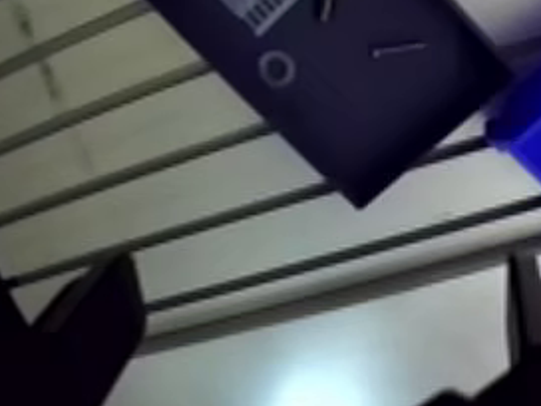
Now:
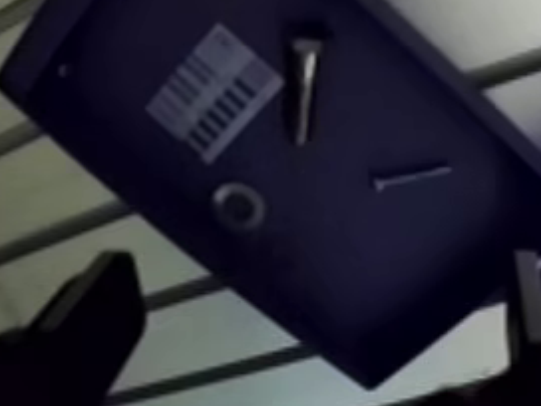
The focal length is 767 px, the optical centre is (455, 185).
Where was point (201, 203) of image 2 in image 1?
[252, 66]
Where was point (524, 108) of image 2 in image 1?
[477, 7]
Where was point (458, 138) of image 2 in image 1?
[432, 23]
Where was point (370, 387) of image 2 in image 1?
[359, 207]
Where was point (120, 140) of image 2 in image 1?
[197, 17]
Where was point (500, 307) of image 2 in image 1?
[459, 159]
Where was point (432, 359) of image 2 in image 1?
[408, 200]
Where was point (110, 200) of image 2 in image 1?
[182, 65]
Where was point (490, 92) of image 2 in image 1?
out of view
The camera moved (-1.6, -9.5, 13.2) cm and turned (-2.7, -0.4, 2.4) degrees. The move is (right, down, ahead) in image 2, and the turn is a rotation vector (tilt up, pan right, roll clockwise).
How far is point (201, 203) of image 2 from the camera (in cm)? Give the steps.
Same point in image 1: (252, 66)
Lens distortion: too large to triangulate
Depth by eye ≈ 31.0 cm
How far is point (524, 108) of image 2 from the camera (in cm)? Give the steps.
Same point in image 1: (477, 7)
Lens distortion: small
Corrected for the turn = (477, 7) rotated by (2.7, 0.4, -2.4) degrees = (474, -32)
Shift in y = -32 - 108 = -140 px
Pixels from centre = -32 - 185 = -217 px
Depth = (focal length × move down - pixels from centre × move ahead) / shift = (767 × (-9.5) - (-217) × 13.2) / (-140) = (-7286.5 - (-2864.4)) / (-140) = -4422.1 / (-140) = 31.6 cm
